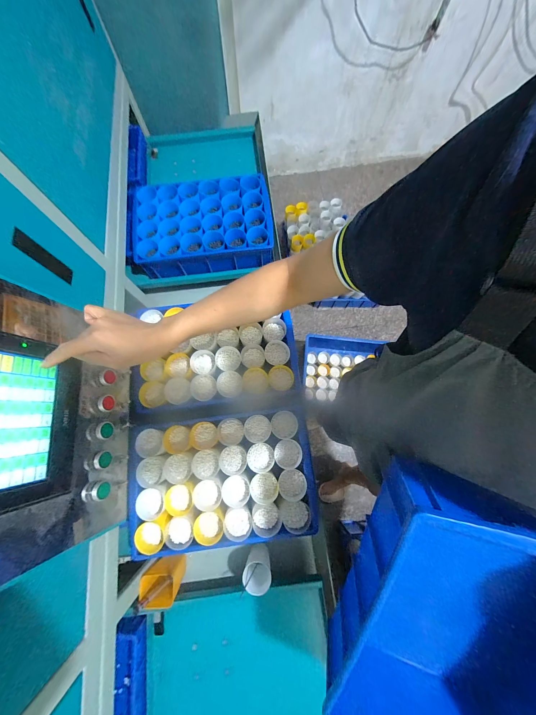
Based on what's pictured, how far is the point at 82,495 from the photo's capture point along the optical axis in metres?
0.357

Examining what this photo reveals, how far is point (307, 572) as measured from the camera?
0.578 metres

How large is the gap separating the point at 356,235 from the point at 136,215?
719 millimetres

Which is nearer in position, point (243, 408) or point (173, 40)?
point (243, 408)

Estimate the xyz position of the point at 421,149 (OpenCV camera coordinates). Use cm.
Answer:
(95.2, -128.8, 147.8)

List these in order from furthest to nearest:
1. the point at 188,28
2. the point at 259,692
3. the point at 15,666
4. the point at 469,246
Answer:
the point at 188,28 > the point at 259,692 > the point at 15,666 > the point at 469,246

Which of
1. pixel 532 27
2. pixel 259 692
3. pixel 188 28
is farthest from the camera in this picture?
pixel 532 27

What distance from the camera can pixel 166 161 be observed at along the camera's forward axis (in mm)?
885

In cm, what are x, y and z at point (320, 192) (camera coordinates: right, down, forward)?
(34.0, -106.7, 154.2)

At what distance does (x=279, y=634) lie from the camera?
559 millimetres

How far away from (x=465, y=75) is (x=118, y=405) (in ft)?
6.912

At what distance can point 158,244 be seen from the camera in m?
0.687

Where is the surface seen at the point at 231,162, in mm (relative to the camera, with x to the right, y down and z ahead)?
(-137, -727, 893)

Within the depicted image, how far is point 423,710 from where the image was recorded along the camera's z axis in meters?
0.360

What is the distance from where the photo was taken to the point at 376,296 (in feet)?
0.895

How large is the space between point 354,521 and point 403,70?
217.1 centimetres

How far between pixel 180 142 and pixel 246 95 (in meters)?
0.546

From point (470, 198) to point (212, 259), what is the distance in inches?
25.94

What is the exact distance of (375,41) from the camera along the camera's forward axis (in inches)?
41.87

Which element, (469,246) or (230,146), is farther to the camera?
(230,146)

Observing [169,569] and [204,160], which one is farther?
[204,160]

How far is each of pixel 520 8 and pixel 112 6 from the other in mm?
1655

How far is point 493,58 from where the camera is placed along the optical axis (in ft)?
3.783
